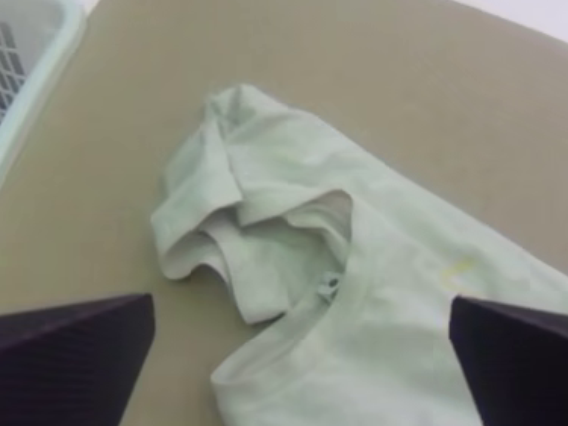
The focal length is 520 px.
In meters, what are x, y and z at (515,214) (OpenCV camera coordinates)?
(0.176, 0.003, 0.370)

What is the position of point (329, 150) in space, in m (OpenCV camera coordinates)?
(0.031, -0.042, 0.350)

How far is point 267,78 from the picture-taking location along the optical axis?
1.306 ft

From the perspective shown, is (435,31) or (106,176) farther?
(435,31)

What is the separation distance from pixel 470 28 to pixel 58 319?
47.0 cm

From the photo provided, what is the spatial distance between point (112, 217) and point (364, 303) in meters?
0.173

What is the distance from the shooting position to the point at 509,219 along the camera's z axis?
367 mm

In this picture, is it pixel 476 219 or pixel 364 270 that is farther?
pixel 476 219

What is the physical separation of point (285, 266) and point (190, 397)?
102 mm

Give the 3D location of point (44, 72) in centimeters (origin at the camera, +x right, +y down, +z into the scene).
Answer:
(-18.7, -10.7, 36.6)

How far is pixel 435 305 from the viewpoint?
32.2cm

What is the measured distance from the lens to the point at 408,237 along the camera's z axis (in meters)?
0.341

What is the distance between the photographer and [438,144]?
1.273ft

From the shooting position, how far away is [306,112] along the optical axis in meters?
0.352

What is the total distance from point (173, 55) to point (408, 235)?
22.9cm

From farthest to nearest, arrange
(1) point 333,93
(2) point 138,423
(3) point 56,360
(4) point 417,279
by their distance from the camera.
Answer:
1. (1) point 333,93
2. (4) point 417,279
3. (2) point 138,423
4. (3) point 56,360

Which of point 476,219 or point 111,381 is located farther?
point 476,219

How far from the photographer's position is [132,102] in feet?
1.236

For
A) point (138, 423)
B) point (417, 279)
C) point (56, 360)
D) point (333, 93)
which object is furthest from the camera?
point (333, 93)

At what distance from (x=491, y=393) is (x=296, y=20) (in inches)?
15.49

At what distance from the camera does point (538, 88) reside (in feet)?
1.403

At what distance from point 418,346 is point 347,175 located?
0.401 feet

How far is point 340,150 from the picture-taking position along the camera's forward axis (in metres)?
0.353
